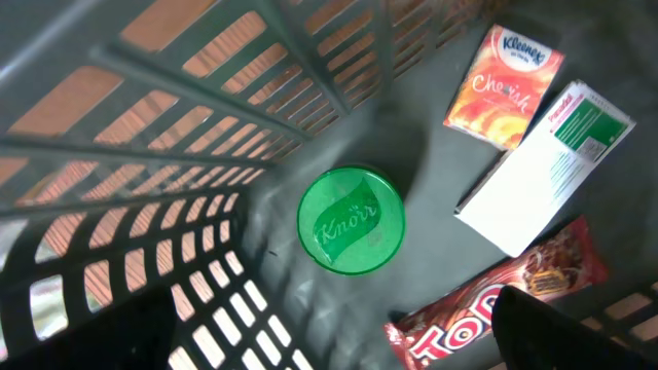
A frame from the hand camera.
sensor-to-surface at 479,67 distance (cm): 23.0
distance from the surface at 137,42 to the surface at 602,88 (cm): 30.2
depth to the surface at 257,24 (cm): 9.6
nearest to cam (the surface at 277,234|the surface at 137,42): surface at 137,42
